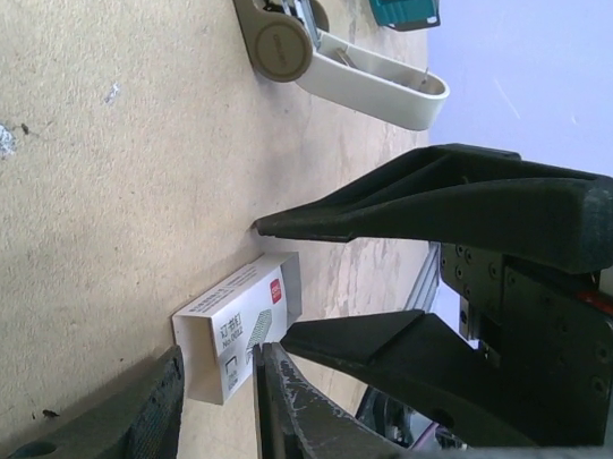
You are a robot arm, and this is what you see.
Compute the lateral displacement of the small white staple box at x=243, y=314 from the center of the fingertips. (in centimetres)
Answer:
0.5 cm right
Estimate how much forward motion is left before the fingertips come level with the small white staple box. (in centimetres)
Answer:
1.8 cm
